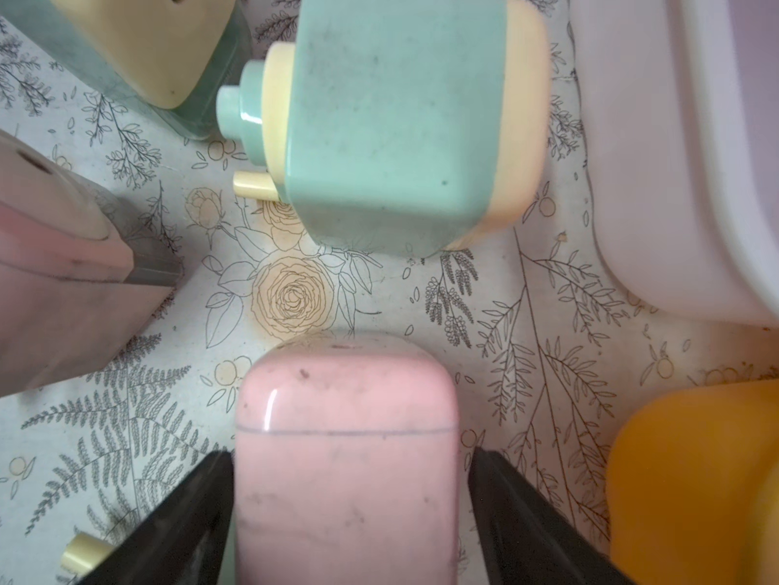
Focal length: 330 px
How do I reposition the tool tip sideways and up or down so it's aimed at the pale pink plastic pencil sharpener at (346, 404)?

left: 0.1 centimetres; up: 3.6 centimetres

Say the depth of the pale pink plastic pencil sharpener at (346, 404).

approximately 7.0 centimetres

